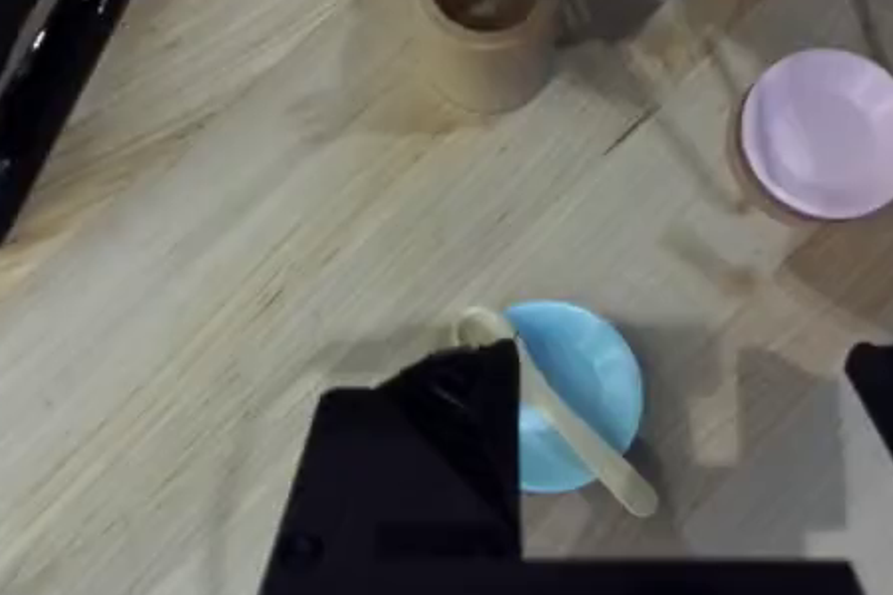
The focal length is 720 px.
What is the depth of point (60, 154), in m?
0.324
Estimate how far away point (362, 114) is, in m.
0.331
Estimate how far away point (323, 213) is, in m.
0.322
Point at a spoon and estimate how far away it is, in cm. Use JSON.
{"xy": [553, 412], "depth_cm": 29.0}
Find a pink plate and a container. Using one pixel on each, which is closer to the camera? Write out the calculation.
Pink plate: at (828, 134), depth ≈ 32.9 cm
Container: at (484, 44), depth ≈ 27.5 cm
Comparison: 27.5 < 32.9
Closer to the camera: container
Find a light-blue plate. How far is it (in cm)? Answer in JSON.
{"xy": [585, 371], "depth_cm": 30.6}
